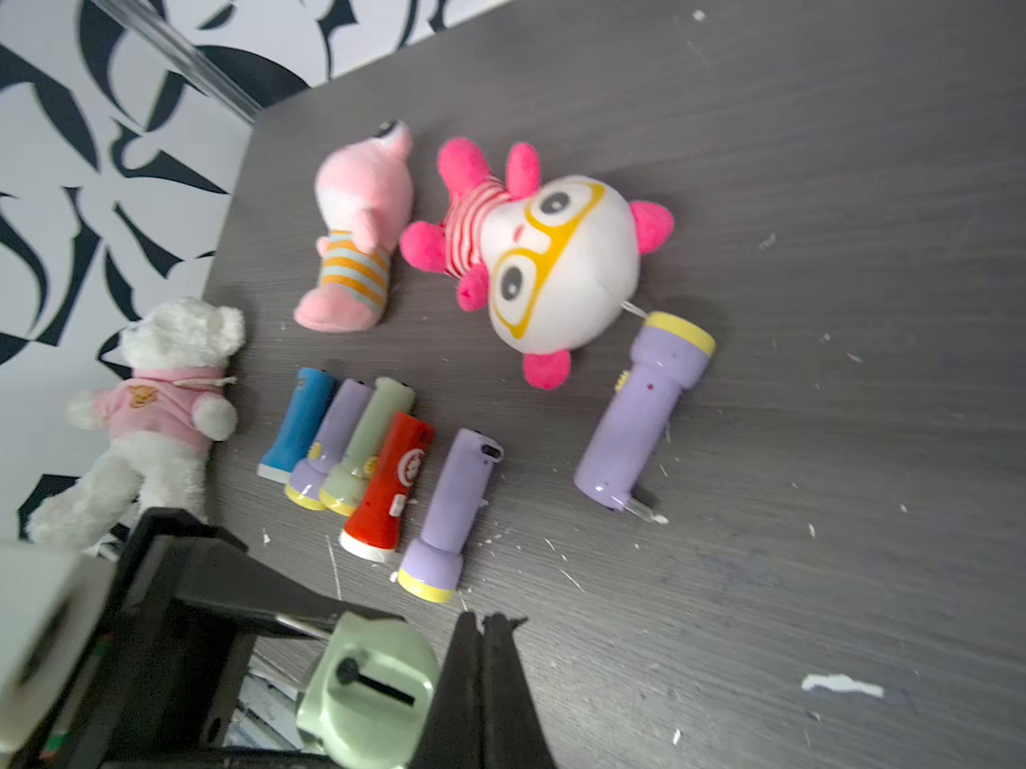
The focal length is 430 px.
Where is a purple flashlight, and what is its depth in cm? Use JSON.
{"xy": [671, 350], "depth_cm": 26.4}
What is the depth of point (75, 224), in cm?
60.4
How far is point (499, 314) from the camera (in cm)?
31.1
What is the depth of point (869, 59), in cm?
28.3
